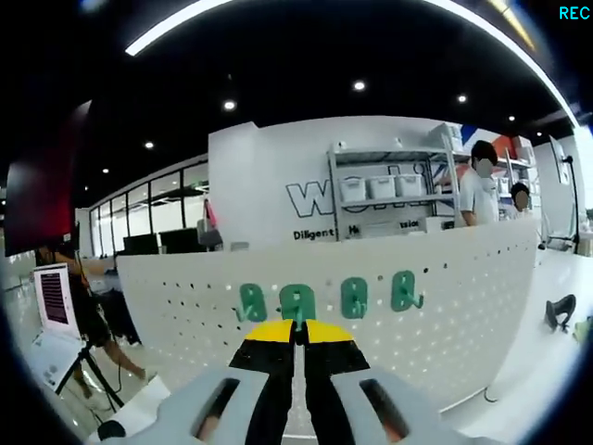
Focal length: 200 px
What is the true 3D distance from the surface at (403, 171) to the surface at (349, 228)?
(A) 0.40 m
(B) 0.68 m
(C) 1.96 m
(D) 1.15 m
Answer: (D) 1.15 m
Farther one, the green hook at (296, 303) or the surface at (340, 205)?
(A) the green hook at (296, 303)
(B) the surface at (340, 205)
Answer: (B) the surface at (340, 205)
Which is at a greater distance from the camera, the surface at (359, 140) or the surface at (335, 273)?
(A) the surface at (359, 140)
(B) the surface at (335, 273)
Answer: (A) the surface at (359, 140)
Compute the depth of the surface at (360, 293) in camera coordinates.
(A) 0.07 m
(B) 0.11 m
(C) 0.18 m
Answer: (C) 0.18 m
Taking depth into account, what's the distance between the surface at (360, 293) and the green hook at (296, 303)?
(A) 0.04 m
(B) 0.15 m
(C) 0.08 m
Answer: (C) 0.08 m
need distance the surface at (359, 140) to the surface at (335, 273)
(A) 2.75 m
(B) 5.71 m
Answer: (A) 2.75 m
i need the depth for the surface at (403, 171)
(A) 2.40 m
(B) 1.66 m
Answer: (A) 2.40 m
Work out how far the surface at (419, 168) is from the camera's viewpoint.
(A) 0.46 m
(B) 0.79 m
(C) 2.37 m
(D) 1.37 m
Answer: (C) 2.37 m
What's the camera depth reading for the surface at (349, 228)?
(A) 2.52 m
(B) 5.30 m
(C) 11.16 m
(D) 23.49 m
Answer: (A) 2.52 m
